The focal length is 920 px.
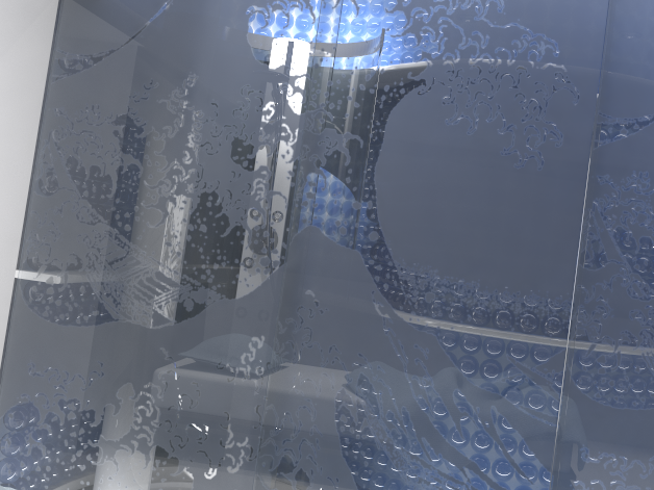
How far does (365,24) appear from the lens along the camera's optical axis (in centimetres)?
345

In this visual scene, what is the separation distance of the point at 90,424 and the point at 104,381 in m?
0.17

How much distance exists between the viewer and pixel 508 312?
11.0 feet

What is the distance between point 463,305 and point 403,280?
24 centimetres

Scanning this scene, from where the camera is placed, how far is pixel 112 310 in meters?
3.59

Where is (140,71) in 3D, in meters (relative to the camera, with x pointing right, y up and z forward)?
(-0.72, 0.67, 3.59)

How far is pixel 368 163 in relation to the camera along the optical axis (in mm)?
3440

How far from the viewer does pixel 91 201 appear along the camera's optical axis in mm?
3604

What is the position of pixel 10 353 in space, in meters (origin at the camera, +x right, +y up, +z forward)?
(-1.20, -0.41, 3.63)

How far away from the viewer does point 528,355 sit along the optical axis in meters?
3.35

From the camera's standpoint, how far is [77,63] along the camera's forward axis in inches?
142

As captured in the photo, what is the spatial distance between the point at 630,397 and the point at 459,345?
2.08ft

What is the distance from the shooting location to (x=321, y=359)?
3.45 m

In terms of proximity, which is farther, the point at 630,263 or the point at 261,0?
the point at 261,0

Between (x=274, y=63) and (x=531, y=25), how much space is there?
0.98 m

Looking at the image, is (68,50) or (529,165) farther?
(68,50)

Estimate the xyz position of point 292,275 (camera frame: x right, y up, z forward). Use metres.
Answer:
(-0.13, -0.11, 3.47)

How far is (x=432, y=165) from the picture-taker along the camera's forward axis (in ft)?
11.2

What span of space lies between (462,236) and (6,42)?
194 centimetres

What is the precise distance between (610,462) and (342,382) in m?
1.00
